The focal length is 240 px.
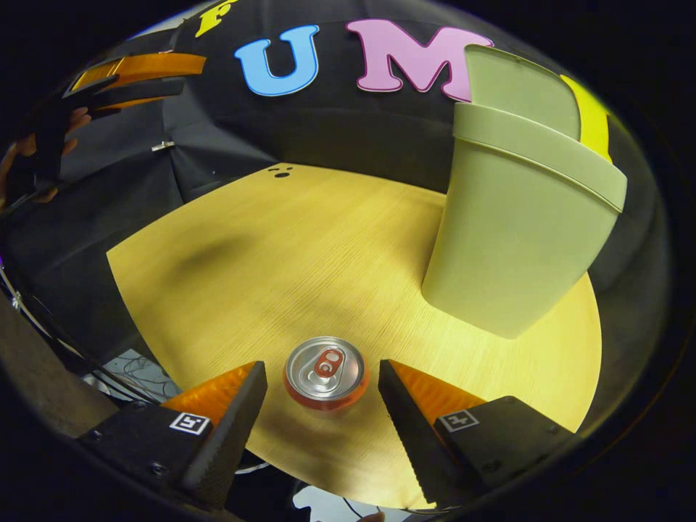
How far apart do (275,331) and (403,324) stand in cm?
12.6

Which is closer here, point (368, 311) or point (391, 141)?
point (368, 311)

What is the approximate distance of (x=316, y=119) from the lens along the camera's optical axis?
1.516ft

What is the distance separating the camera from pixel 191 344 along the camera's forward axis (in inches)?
7.23

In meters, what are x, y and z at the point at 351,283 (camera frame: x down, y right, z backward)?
(0.028, 0.004, -0.262)

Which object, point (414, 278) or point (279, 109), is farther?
point (279, 109)

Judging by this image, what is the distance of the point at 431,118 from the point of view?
1.140ft

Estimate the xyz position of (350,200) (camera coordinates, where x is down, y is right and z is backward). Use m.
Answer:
(-0.130, 0.007, -0.426)

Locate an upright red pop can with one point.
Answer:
(327,371)

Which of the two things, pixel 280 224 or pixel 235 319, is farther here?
pixel 280 224

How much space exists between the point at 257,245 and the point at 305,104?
1.385ft

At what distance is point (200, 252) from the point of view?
0.981ft

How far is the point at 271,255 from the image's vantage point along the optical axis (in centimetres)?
29.5

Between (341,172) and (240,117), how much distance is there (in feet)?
1.208

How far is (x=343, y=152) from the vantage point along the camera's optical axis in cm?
52.0

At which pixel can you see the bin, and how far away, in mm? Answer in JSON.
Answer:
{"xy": [519, 246], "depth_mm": 139}

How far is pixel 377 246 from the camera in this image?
316mm

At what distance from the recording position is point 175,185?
0.581m

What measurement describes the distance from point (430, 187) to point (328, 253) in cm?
33.6
